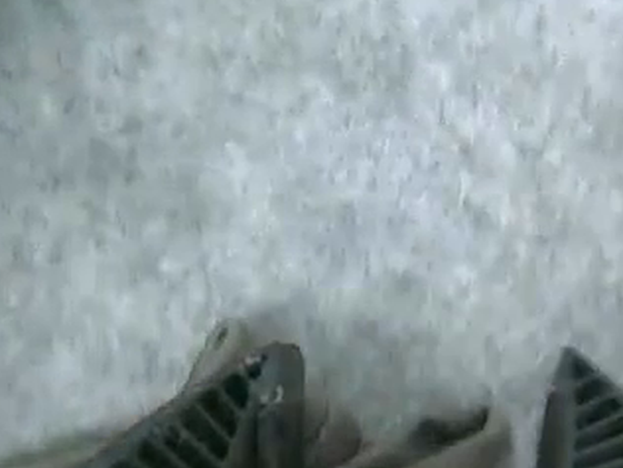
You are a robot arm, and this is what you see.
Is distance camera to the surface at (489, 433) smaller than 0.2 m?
Yes.

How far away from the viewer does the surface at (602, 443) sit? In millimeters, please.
I'd estimate 105 mm.

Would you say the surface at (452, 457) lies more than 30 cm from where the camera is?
No.

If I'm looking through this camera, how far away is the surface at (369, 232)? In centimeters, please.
Roughly 14.5 cm.

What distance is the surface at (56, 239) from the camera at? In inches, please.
5.4 in from the camera.

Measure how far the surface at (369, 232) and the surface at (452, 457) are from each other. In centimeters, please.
Roughly 3.8 cm.

